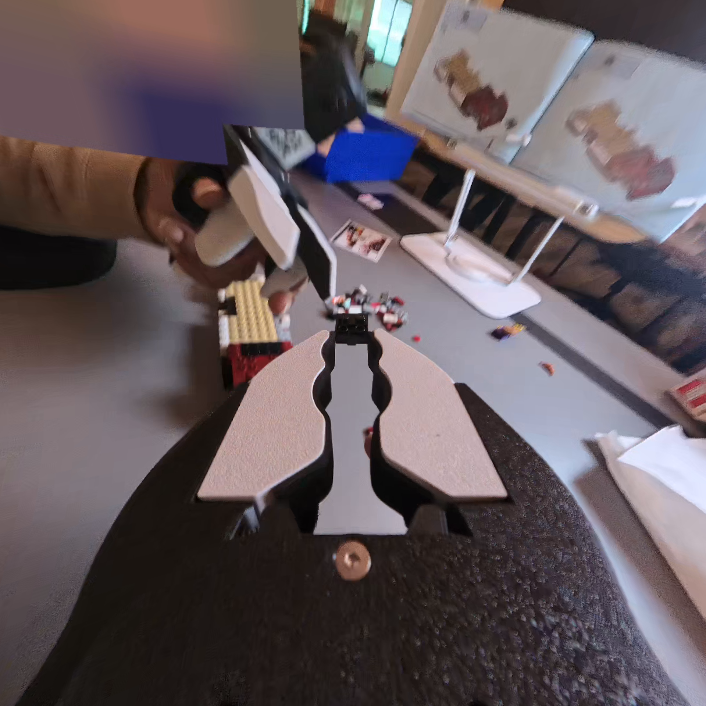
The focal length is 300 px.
Question: Quick check: how far is the surface at <17, 203> from the small black studded toy brick @ <350, 331>?
Answer: The actual distance between the surface at <17, 203> and the small black studded toy brick @ <350, 331> is close to 299 mm.

Question: Is the tan sleeve @ <76, 191> at less than 100 mm from the camera? Reply YES or NO.
Answer: NO

Question: distance the tan sleeve @ <76, 191> and the surface at <172, 488>
Answer: A string stretched from the tan sleeve @ <76, 191> to the surface at <172, 488> would measure 275 mm.

Question: How far back from the lens is the small black studded toy brick @ <350, 331>?
Answer: From where the picture was taken, the small black studded toy brick @ <350, 331> is about 142 mm away.

